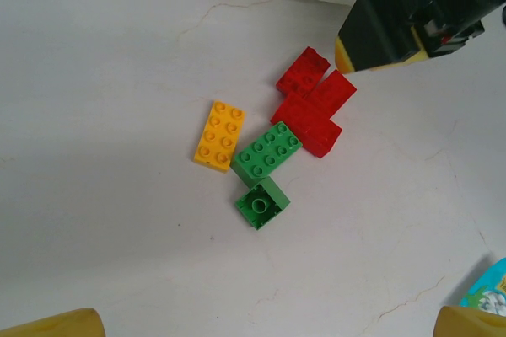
Does the green brick at pixel (266,153) lie within 4 cm of the gripper's line of approach?
[1] No
[2] Yes
-> [2] Yes
From the camera's perspective, does the yellow-orange eight-stud brick at pixel (218,142) sit right or left of the hand?
[1] right
[2] left
-> [2] left
